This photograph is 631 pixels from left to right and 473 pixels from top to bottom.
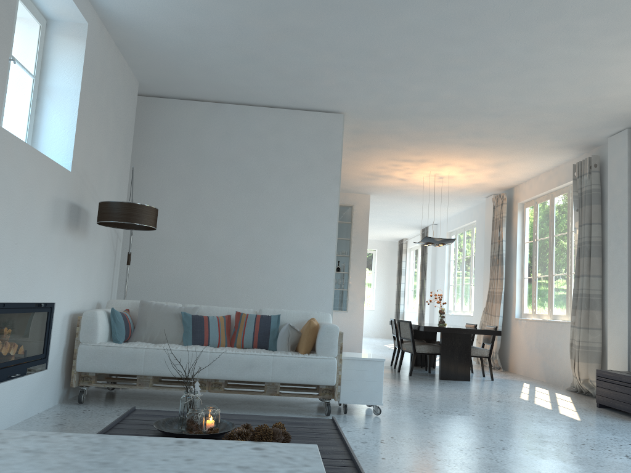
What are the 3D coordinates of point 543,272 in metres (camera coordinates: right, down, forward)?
(3.61, 0.46, 8.67)

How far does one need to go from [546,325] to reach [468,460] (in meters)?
5.41

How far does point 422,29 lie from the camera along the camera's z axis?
14.8ft

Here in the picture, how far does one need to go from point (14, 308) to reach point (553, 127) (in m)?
6.01

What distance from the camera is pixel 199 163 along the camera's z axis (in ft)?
20.8

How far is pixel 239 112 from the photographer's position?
644 centimetres

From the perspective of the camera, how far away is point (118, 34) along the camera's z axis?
16.2ft

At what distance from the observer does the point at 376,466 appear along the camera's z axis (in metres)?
3.20

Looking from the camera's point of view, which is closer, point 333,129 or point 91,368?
point 91,368

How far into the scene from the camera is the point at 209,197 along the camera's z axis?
6299 millimetres

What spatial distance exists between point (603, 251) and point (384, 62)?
3.93 meters

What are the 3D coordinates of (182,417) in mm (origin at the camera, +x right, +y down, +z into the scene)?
(-701, 918, 2884)

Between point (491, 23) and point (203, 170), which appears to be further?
point (203, 170)

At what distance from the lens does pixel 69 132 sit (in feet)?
14.1

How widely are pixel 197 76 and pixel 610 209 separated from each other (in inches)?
201

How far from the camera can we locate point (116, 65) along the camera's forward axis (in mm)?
5220

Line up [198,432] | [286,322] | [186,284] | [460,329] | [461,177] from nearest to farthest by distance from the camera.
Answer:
[198,432], [286,322], [186,284], [460,329], [461,177]

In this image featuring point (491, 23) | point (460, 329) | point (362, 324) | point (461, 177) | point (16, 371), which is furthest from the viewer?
point (362, 324)

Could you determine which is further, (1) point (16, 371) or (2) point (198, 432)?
(1) point (16, 371)

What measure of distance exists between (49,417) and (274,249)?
9.90ft

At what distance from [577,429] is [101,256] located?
4551mm

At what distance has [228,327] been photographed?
505cm

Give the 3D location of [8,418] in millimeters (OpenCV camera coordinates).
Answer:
(-1986, 1135, 3540)
